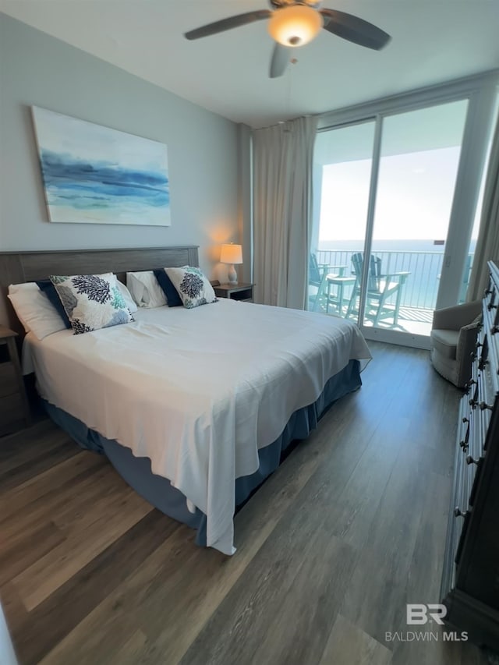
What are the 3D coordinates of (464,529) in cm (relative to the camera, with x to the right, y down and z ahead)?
(74, 68, 104)

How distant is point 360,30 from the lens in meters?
1.61

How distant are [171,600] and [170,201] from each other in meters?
3.39

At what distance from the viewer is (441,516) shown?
4.93 ft

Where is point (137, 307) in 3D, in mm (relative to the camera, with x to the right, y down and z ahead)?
(-1051, -234, 2844)

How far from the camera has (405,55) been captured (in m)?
2.48

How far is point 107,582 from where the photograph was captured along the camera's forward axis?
121 centimetres

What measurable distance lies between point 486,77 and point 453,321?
2.26 meters

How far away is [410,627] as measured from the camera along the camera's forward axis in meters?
1.08

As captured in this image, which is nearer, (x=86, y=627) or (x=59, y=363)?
(x=86, y=627)

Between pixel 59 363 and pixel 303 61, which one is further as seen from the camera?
pixel 303 61

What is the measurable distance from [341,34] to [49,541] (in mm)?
2975

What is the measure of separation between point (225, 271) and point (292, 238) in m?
1.03

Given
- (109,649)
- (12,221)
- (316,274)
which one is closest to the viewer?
(109,649)

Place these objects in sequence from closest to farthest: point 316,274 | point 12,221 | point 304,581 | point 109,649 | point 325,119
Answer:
point 109,649, point 304,581, point 12,221, point 325,119, point 316,274

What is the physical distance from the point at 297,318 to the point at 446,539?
1600mm

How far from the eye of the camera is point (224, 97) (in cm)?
327

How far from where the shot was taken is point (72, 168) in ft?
8.27

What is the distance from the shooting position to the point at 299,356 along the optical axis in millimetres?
1787

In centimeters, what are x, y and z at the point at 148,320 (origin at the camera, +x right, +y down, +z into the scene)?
(-82, -9, 245)

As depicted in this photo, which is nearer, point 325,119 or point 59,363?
point 59,363

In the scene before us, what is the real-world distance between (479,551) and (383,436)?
1131mm

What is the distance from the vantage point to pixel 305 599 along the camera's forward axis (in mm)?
1156
